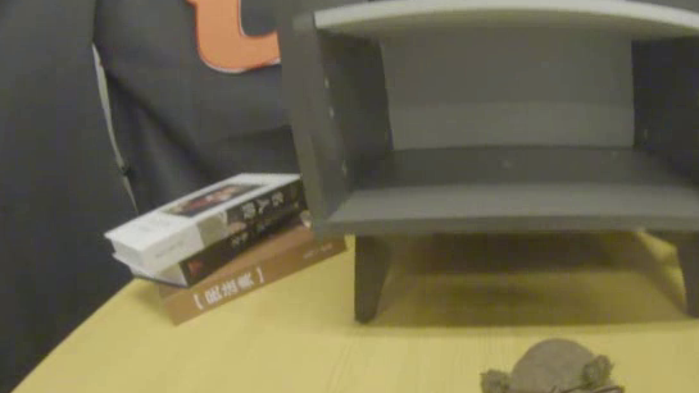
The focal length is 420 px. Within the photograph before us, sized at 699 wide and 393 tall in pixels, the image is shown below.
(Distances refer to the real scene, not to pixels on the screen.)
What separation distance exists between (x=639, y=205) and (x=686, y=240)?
0.216ft

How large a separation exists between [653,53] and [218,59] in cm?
73.2

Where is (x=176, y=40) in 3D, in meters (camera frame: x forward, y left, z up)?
(0.805, 0.380, 0.412)

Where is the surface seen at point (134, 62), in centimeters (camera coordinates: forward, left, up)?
(84.2, 50.1, 39.1)

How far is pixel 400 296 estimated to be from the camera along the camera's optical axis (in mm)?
409

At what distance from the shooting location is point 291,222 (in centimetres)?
58.0

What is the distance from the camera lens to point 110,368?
0.375 metres

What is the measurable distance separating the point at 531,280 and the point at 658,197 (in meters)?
0.166

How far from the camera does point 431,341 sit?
33.0 cm

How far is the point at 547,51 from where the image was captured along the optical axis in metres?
0.474

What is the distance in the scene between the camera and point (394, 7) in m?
0.305

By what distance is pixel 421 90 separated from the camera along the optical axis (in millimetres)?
544

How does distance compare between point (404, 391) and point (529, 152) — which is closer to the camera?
point (404, 391)

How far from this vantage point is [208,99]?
81.0 cm

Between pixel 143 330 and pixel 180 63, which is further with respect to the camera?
pixel 180 63

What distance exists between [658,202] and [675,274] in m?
0.142

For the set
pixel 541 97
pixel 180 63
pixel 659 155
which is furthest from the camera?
pixel 180 63

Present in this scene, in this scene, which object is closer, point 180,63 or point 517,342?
point 517,342

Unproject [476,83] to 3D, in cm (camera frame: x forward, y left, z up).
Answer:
(51.8, -15.5, 17.6)

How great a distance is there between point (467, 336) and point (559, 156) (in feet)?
0.902

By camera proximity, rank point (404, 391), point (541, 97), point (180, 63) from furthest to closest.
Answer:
point (180, 63) > point (541, 97) > point (404, 391)

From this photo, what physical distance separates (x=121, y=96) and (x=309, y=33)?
758mm

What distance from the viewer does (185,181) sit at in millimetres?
879
